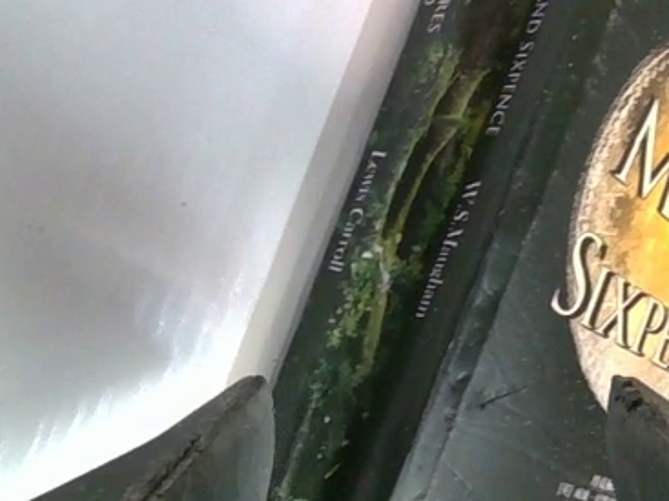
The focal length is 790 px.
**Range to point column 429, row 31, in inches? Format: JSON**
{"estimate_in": 6.8}

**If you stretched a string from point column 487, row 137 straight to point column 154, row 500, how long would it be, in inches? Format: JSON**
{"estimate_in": 4.3}

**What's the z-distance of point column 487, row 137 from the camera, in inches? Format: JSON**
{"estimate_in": 6.7}

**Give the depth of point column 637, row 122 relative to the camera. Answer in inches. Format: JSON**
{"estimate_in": 7.2}

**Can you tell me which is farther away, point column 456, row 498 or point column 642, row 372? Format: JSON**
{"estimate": "point column 642, row 372"}

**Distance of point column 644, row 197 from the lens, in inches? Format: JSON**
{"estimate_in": 7.4}

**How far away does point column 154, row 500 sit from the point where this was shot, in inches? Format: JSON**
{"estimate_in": 3.6}

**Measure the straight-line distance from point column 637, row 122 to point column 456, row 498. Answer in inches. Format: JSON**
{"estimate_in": 3.9}

